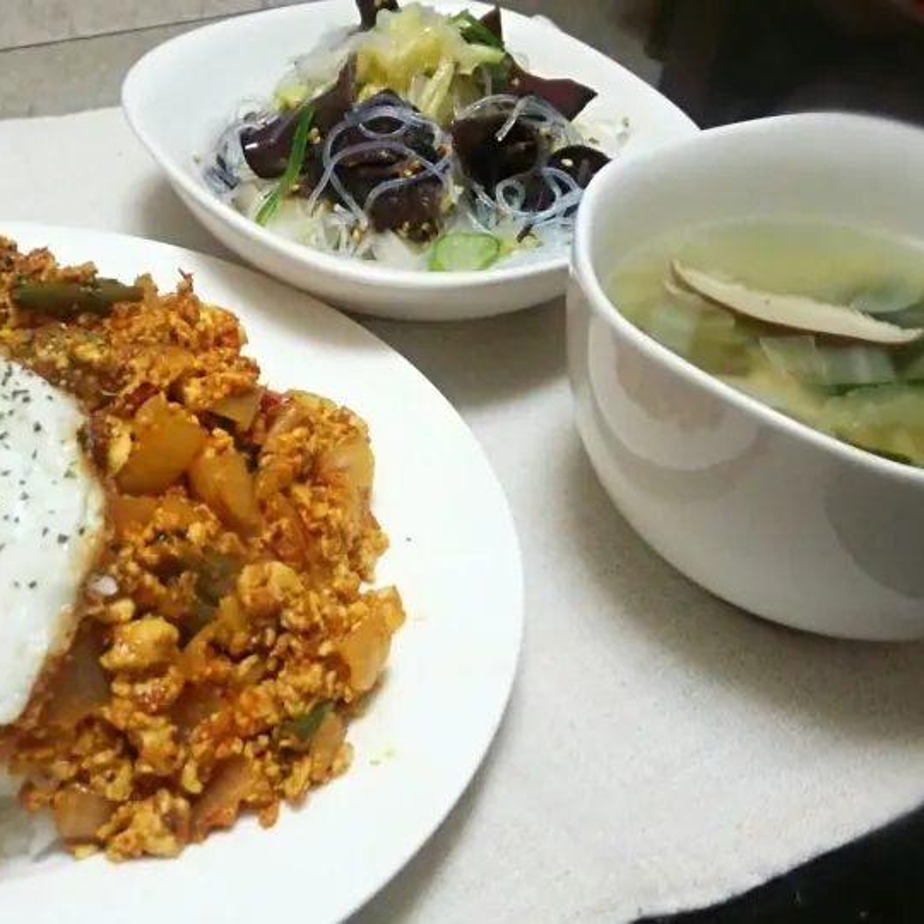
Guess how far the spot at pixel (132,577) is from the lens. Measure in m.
Approximately 0.371 m.
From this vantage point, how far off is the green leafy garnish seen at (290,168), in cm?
Maybe 47.6 cm.
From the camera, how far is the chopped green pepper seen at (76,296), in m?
The camera is 0.422 m from the chopped green pepper seen at (76,296).
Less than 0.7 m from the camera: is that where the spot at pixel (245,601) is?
Yes
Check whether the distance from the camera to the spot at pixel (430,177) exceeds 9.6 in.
Yes
